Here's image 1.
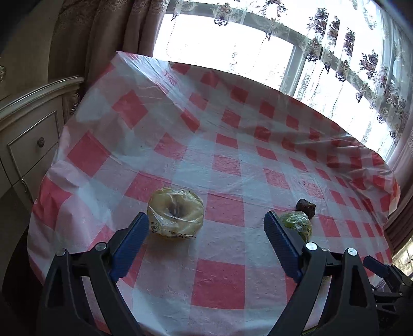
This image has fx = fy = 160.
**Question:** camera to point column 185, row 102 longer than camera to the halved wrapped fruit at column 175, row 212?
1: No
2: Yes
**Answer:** 2: Yes

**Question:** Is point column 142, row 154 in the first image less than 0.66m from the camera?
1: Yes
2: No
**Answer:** 1: Yes

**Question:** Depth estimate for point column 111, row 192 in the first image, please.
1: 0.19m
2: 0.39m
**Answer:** 1: 0.19m

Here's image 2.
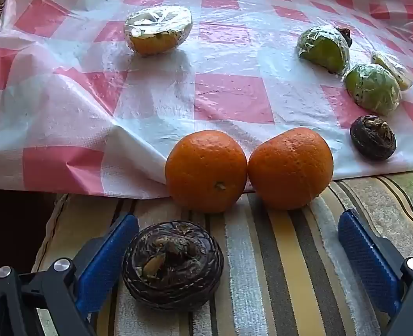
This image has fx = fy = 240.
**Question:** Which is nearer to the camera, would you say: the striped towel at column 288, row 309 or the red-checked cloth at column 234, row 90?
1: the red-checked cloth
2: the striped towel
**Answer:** 2: the striped towel

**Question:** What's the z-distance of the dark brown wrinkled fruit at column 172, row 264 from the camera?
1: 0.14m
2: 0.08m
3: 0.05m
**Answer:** 2: 0.08m

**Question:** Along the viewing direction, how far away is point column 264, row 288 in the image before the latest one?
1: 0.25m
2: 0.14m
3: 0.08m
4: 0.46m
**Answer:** 2: 0.14m

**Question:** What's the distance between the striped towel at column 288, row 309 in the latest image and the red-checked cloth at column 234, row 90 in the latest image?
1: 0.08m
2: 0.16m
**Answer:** 2: 0.16m

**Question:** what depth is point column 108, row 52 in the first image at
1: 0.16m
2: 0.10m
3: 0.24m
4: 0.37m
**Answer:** 4: 0.37m

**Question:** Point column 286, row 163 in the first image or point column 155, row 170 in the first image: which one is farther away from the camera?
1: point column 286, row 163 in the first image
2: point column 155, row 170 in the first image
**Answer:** 1: point column 286, row 163 in the first image

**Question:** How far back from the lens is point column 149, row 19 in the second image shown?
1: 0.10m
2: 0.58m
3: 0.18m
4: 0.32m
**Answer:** 3: 0.18m

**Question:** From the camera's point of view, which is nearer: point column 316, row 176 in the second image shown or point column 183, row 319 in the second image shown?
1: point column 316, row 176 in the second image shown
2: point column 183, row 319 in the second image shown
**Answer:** 2: point column 183, row 319 in the second image shown

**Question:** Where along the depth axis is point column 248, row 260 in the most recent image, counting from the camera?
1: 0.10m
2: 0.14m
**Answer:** 1: 0.10m

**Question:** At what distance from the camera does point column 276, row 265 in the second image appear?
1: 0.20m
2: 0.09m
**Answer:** 2: 0.09m

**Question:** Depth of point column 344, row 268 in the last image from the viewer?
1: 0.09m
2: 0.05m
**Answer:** 1: 0.09m

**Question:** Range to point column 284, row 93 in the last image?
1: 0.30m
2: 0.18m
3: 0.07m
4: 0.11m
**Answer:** 2: 0.18m

